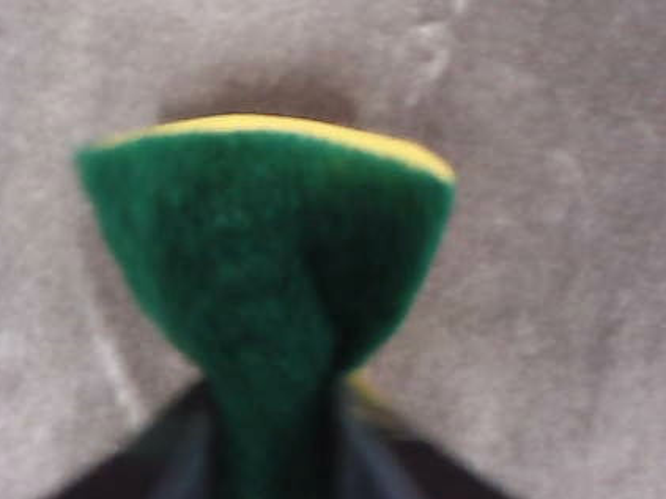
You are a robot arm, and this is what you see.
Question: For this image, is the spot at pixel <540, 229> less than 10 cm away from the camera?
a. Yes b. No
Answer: b

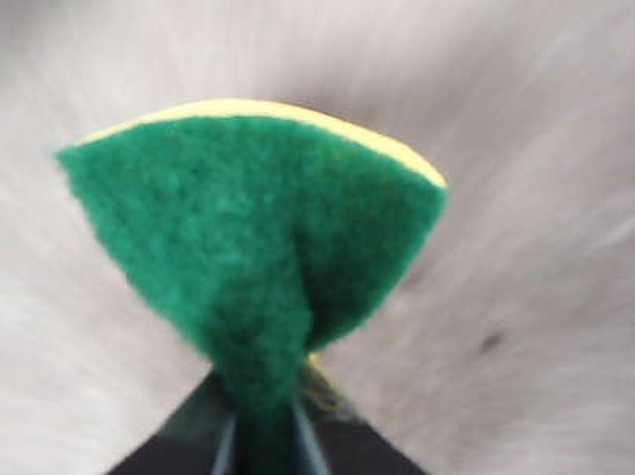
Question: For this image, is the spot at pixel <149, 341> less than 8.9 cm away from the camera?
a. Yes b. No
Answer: b

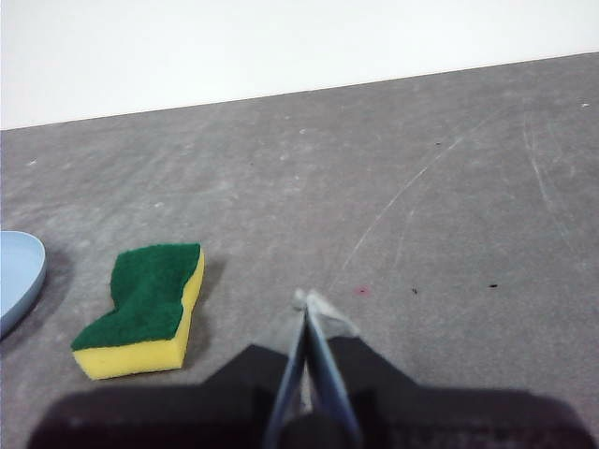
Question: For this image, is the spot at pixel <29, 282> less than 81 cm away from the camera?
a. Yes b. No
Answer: a

